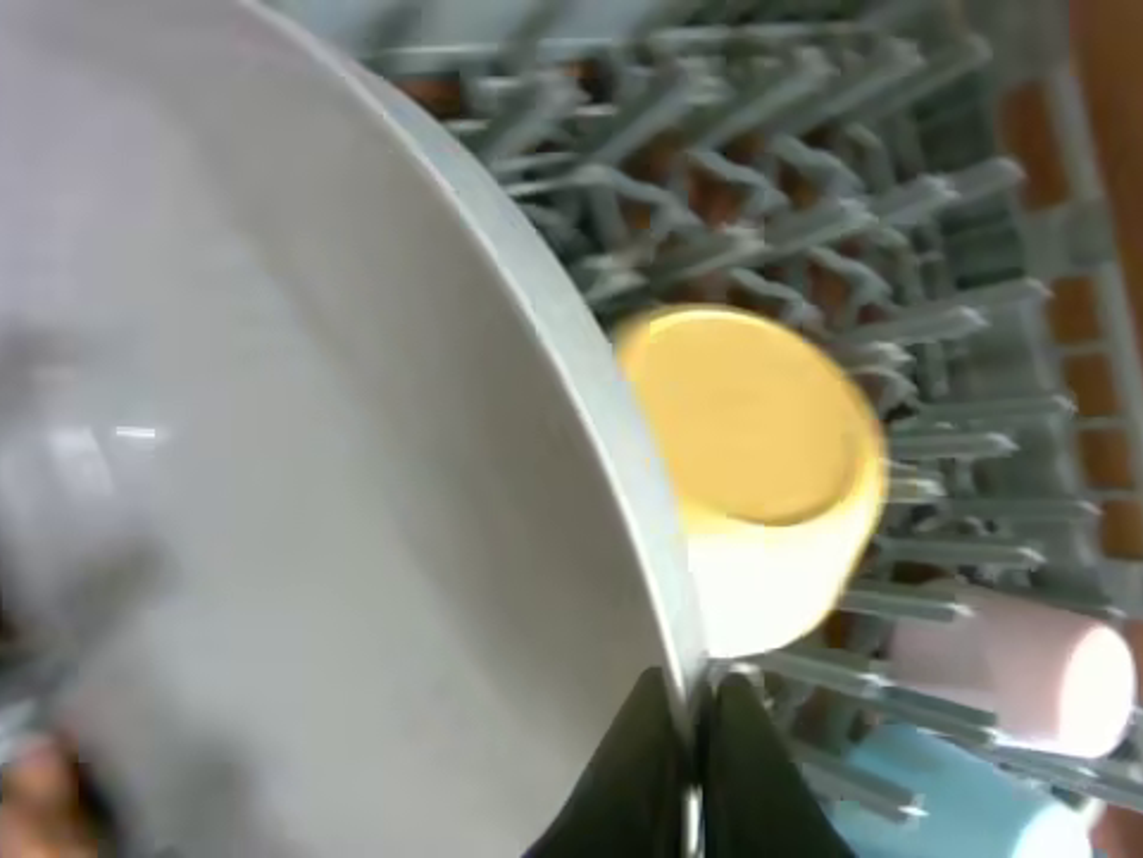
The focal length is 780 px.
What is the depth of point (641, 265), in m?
0.319
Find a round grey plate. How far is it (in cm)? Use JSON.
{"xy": [284, 477], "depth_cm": 14.4}
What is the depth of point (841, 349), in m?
0.371
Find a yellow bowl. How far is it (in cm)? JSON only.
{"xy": [746, 465], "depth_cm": 22.8}
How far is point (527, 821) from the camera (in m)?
0.125
